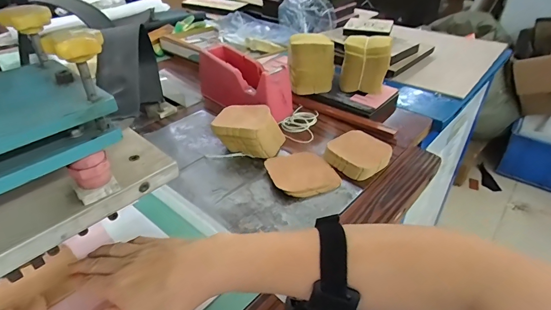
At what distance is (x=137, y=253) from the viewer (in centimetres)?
32.4

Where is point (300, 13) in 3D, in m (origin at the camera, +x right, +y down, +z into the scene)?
(0.062, -0.346, 0.846)

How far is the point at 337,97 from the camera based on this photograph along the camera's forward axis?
657mm

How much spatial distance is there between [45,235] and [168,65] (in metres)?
0.664

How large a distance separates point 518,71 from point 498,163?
512 mm

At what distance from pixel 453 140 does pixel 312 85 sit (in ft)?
1.711

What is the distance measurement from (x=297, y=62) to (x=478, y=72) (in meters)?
0.510

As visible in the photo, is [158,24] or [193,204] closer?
[193,204]

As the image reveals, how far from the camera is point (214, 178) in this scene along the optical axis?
1.637 ft

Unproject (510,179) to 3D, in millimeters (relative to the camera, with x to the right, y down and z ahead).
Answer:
(1250, 128, 1840)

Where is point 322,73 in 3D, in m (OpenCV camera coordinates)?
(0.089, -0.154, 0.654)

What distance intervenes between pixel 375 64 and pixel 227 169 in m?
0.319

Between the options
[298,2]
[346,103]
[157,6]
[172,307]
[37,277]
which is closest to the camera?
[172,307]

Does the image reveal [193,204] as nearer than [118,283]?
No

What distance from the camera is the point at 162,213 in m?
0.437

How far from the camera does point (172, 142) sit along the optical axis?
0.577 m

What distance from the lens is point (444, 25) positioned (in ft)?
5.476

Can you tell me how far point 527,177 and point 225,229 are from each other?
6.465ft

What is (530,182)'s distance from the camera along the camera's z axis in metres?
1.814

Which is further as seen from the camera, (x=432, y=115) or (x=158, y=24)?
(x=158, y=24)

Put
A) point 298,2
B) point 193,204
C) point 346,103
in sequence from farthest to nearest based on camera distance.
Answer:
point 298,2, point 346,103, point 193,204

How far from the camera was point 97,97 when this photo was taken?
271 millimetres

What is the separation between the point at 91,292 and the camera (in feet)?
1.028
